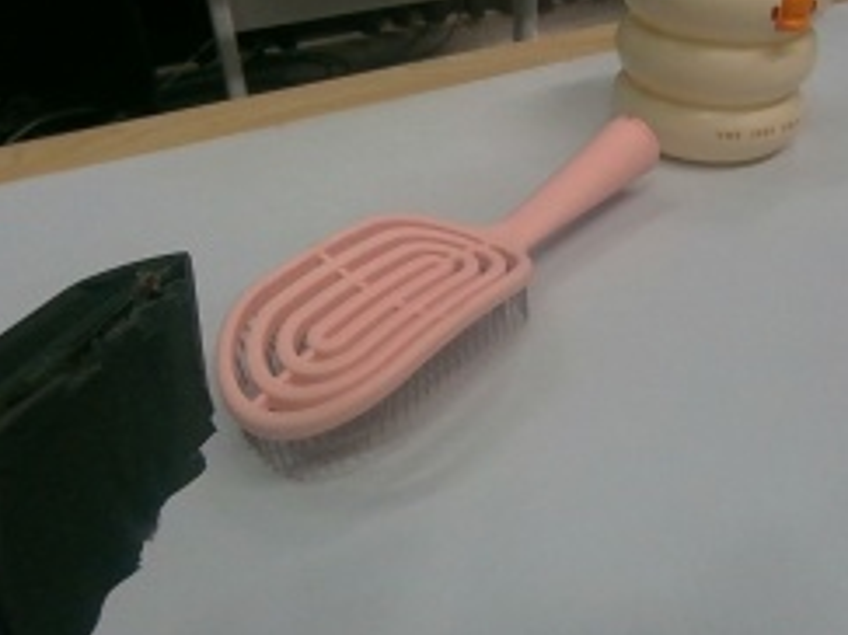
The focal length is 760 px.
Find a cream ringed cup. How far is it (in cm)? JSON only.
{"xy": [727, 33], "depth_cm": 35.0}
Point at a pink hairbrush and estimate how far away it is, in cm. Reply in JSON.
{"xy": [413, 301], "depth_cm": 25.0}
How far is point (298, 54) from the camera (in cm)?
212.8
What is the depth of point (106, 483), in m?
0.07
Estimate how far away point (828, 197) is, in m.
0.37
